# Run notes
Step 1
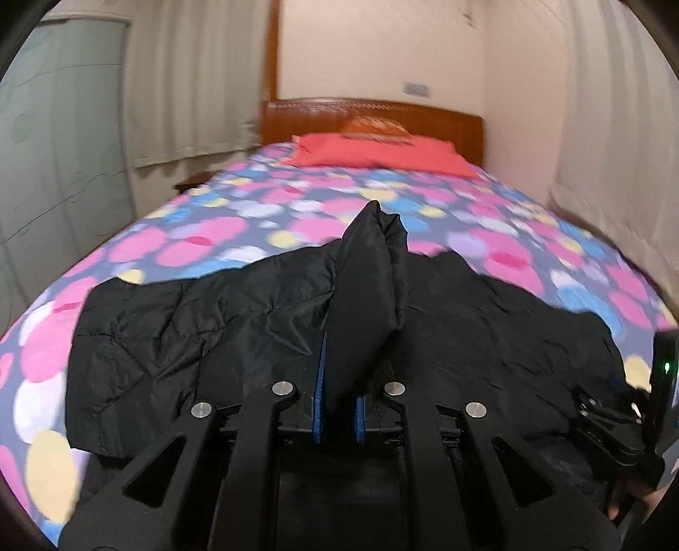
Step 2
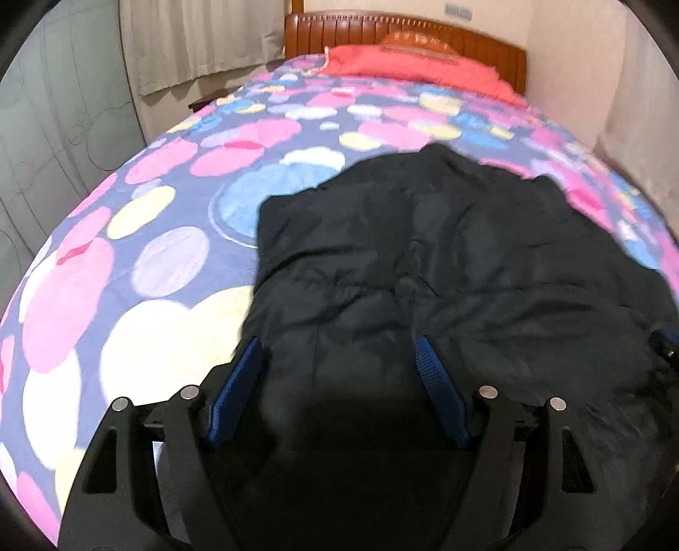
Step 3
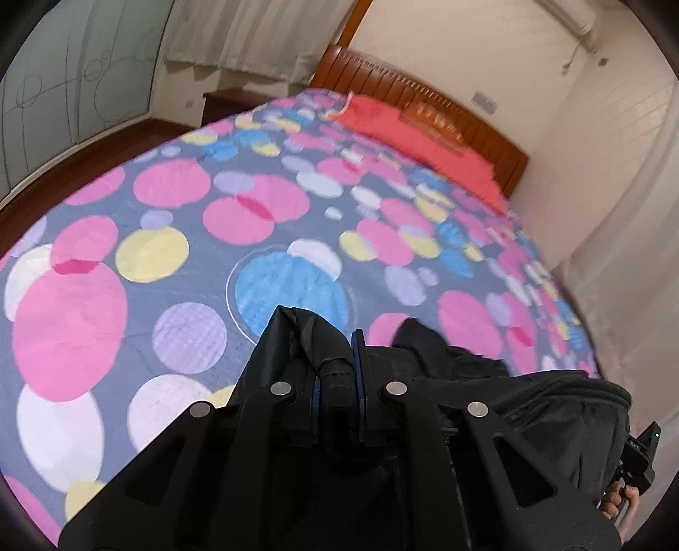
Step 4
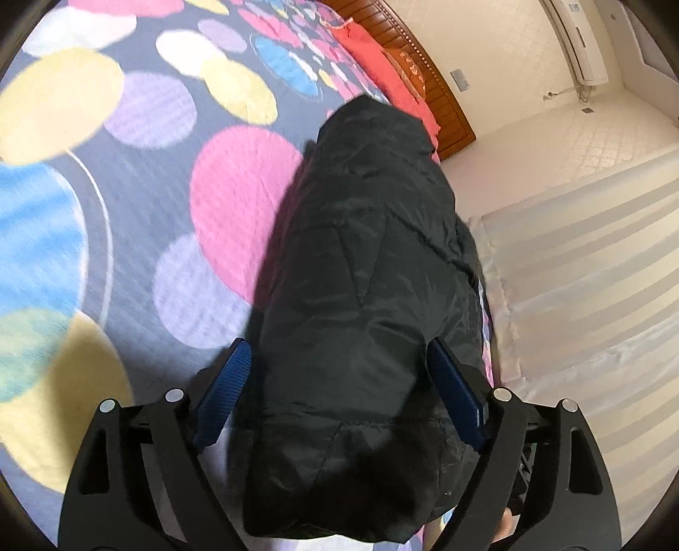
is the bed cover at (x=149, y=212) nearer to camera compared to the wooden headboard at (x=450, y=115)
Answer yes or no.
yes
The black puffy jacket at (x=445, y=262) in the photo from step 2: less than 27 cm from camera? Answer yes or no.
yes
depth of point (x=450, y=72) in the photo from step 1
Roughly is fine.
124 cm
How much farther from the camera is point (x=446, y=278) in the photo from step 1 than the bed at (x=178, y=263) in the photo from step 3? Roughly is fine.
5 cm
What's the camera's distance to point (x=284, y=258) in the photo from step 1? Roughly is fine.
32 cm
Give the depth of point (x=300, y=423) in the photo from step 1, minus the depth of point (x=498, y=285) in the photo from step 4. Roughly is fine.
-85 cm
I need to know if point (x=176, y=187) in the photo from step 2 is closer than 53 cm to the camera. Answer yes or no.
yes
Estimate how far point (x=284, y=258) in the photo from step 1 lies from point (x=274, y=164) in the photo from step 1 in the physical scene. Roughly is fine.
104 cm
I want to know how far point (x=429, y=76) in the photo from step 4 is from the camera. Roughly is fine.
130 cm
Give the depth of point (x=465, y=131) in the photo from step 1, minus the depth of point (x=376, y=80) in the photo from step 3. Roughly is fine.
19 cm
